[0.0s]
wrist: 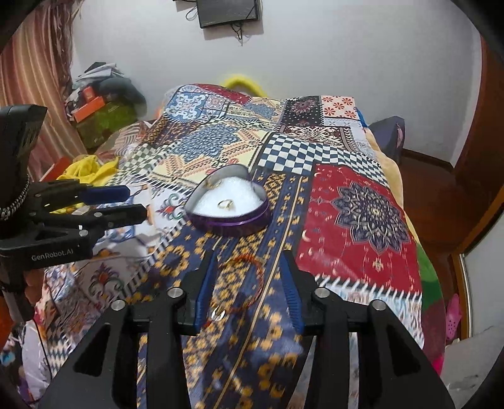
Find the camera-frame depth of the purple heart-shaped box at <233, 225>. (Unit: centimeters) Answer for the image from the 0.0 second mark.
~20.9 centimeters
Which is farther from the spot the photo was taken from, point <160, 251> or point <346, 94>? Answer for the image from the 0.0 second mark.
point <346, 94>
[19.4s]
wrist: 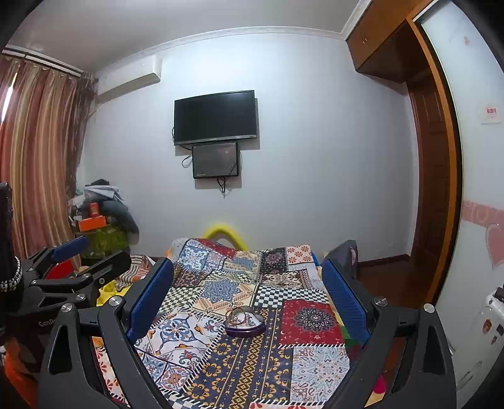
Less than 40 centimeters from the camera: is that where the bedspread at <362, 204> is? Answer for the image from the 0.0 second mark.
yes
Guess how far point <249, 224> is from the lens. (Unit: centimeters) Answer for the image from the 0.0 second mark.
~21.0 centimeters
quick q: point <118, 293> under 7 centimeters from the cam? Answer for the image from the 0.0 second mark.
no
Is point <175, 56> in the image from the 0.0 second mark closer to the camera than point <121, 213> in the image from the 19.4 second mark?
yes
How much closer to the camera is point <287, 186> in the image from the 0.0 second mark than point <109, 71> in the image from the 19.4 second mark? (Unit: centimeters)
114.3 centimeters
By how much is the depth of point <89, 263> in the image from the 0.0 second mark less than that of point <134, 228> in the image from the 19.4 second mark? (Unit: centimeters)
158.7 centimeters
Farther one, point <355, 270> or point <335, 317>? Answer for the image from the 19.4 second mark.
point <355, 270>
